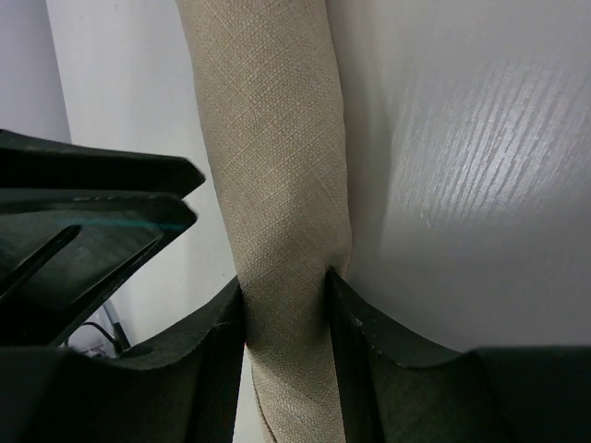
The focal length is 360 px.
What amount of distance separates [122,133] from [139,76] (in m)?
0.09

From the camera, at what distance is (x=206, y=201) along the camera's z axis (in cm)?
22.9

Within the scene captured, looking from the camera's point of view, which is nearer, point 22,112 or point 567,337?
point 567,337

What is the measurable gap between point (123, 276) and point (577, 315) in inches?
5.22

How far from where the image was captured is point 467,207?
0.322 ft

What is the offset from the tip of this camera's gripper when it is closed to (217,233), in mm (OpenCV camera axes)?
(-46, -14, 80)

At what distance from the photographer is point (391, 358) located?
6.0 cm

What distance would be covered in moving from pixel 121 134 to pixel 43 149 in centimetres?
23.2

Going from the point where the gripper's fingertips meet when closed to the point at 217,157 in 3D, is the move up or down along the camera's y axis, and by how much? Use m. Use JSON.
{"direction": "up", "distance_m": 0.042}

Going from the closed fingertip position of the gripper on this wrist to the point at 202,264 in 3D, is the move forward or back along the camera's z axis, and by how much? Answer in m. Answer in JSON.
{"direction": "forward", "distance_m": 0.111}

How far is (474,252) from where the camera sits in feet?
0.33

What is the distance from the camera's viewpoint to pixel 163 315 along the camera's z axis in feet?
1.26

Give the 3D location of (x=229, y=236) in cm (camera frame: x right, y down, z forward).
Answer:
(-2.2, 0.5, 12.7)

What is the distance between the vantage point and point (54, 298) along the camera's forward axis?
12.6 cm

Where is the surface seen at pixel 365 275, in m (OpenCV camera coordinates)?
(0.027, 0.020, 0.136)

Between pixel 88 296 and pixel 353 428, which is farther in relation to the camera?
pixel 88 296

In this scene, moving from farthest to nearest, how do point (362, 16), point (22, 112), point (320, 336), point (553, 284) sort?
point (22, 112) > point (320, 336) > point (362, 16) > point (553, 284)

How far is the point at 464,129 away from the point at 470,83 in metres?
0.01

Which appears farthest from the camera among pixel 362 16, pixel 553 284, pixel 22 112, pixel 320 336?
pixel 22 112

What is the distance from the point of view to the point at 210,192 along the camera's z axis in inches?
8.72

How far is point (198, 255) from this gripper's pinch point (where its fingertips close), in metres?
0.13

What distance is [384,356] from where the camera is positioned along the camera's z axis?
63 mm

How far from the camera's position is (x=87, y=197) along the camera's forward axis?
10.8 centimetres

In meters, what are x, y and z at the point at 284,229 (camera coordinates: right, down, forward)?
(-0.003, 0.002, 0.115)

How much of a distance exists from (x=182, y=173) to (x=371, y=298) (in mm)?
89

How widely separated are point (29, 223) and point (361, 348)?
0.335 ft

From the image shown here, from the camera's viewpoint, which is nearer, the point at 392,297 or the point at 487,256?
the point at 487,256
